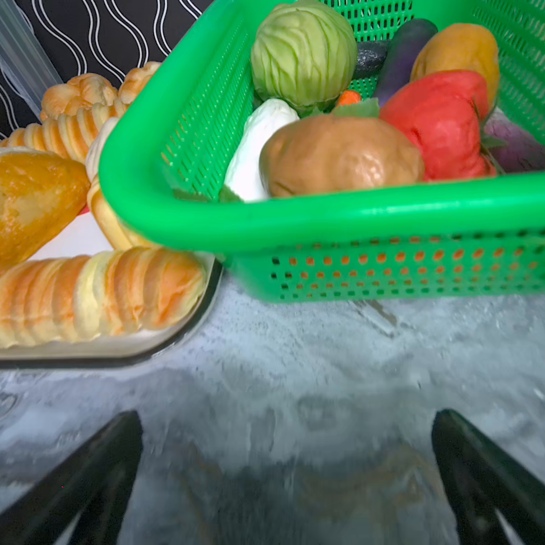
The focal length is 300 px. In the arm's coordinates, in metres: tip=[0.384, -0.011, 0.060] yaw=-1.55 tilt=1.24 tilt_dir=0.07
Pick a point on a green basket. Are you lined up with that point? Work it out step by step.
Green basket: at (331, 212)
Spot straight below the gripper: (302, 469)
Offset right in the image ≈ 0.020 m
Offset up in the image ≈ 0.039 m
Image right, in the arm's axes = (cos(yaw), sin(yaw)) = (cos(-1.55), sin(-1.55)) = (0.021, -1.000)
Image up, in the arm's axes = (-sin(yaw), cos(yaw)) = (1.000, 0.021)
Move = offset right · image right + offset up · image up = 0.020 · (0.021, -1.000) + 0.039 · (1.000, 0.021) = (0.039, -0.019) m
Goal = tip + move = (0.384, -0.011) + (0.039, -0.019) = (0.423, -0.030) m
Length of the move = √(0.039² + (-0.019)²) = 0.043 m
Lined up (within 0.02 m)? 0.043 ≥ 0.02, so no
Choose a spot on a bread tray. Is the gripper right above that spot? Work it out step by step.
Bread tray: at (124, 346)
Spot straight below the gripper: (302, 469)
Offset right in the image ≈ -0.094 m
Offset up in the image ≈ 0.054 m
Image right, in the arm's axes = (cos(yaw), sin(yaw)) = (cos(-1.55), sin(-1.55)) = (0.021, -1.000)
Image up, in the arm's axes = (-sin(yaw), cos(yaw)) = (1.000, 0.021)
Move = offset right · image right + offset up · image up = -0.094 · (0.021, -1.000) + 0.054 · (1.000, 0.021) = (0.052, 0.095) m
Goal = tip + move = (0.384, -0.011) + (0.052, 0.095) = (0.436, 0.084) m
Length of the move = √(0.052² + 0.095²) = 0.108 m
Lined up (within 0.02 m)? 0.108 ≥ 0.02, so no
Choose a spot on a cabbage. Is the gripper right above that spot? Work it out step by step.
Cabbage: at (303, 51)
Spot straight below the gripper: (302, 469)
Offset right in the image ≈ 0.020 m
Offset up in the image ≈ 0.252 m
Image right, in the arm's axes = (cos(yaw), sin(yaw)) = (cos(-1.55), sin(-1.55)) = (0.021, -1.000)
Image up, in the arm's axes = (-sin(yaw), cos(yaw)) = (1.000, 0.021)
Move = offset right · image right + offset up · image up = 0.020 · (0.021, -1.000) + 0.252 · (1.000, 0.021) = (0.252, -0.015) m
Goal = tip + move = (0.384, -0.011) + (0.252, -0.015) = (0.636, -0.026) m
Length of the move = √(0.252² + (-0.015)²) = 0.252 m
Lined up (within 0.02 m)? 0.252 ≥ 0.02, so no
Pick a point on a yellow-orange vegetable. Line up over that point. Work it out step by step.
Yellow-orange vegetable: at (456, 51)
Spot straight below the gripper: (302, 469)
Offset right in the image ≈ 0.120 m
Offset up in the image ≈ 0.201 m
Image right, in the arm's axes = (cos(yaw), sin(yaw)) = (cos(-1.55), sin(-1.55)) = (0.021, -1.000)
Image up, in the arm's axes = (-sin(yaw), cos(yaw)) = (1.000, 0.021)
Move = offset right · image right + offset up · image up = 0.120 · (0.021, -1.000) + 0.201 · (1.000, 0.021) = (0.204, -0.116) m
Goal = tip + move = (0.384, -0.011) + (0.204, -0.116) = (0.588, -0.127) m
Length of the move = √(0.204² + (-0.116)²) = 0.235 m
Lined up before the move (within 0.02 m)? 0.235 ≥ 0.02, so no
